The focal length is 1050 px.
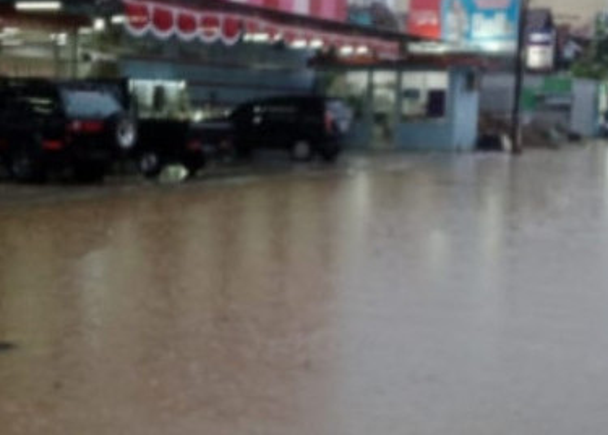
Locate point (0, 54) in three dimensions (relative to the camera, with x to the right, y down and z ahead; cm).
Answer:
(-664, -357, 2277)

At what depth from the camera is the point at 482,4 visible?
136 ft

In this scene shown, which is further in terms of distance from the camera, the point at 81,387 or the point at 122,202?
the point at 122,202

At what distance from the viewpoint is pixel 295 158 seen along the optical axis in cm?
2728

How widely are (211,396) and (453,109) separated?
95.1 ft

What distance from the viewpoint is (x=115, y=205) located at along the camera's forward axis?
15074 mm

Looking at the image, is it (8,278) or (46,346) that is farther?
(8,278)

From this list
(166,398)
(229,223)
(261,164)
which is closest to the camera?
(166,398)

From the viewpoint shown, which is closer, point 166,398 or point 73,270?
point 166,398

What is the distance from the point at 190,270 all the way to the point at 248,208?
5531 millimetres

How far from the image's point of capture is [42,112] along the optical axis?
1736 centimetres

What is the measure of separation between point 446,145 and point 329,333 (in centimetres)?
2719

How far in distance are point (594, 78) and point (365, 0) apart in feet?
45.8

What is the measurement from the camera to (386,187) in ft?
65.5

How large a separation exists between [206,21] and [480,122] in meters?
19.9

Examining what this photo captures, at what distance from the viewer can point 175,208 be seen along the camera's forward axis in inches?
589

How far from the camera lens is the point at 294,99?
87.8ft

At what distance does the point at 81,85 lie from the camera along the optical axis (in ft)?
58.3

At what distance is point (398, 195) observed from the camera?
18291mm

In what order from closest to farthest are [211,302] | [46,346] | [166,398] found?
1. [166,398]
2. [46,346]
3. [211,302]

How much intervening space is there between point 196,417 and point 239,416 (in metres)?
0.22

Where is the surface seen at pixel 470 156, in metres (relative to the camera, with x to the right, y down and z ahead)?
(5.17, -1.89, 32.46)

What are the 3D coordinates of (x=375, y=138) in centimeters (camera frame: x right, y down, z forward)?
(234, -258, 3433)
